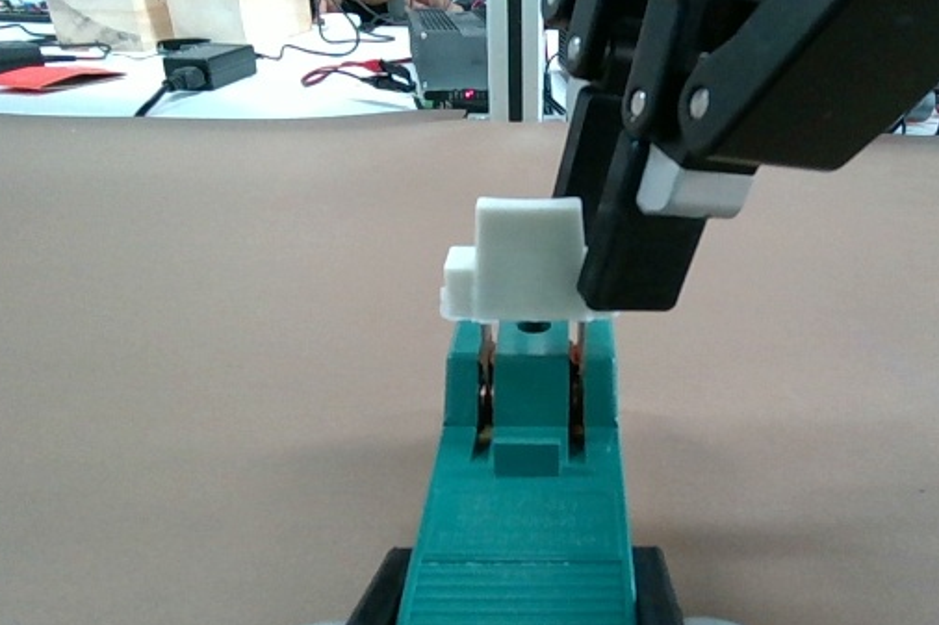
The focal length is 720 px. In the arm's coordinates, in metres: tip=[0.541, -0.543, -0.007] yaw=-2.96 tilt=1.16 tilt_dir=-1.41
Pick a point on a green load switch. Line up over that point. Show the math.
Green load switch: at (516, 579)
Spot straight below the gripper: (526, 587)
Gap right in the image: about 0.000 m
Gap up in the image: about -0.024 m
Image right, in the arm's axes = (cos(yaw), sin(yaw)) = (cos(-2.96), sin(-2.96)) = (-0.984, -0.181)
Image up, in the arm's axes = (-sin(yaw), cos(yaw)) = (0.181, -0.984)
Move = gap right * image right + gap up * image up = 0.000 * (-0.984, -0.181) + (-0.024) * (0.181, -0.984) = (-0.004, 0.024) m
Goal = tip + move = (0.541, -0.543) + (-0.004, 0.024) = (0.537, -0.519) m
Distance to move = sqrt((-0.004)^2 + 0.024^2) = 0.024 m
Lined up to begin with (within 0.02 m)? 0.024 >= 0.02, so no
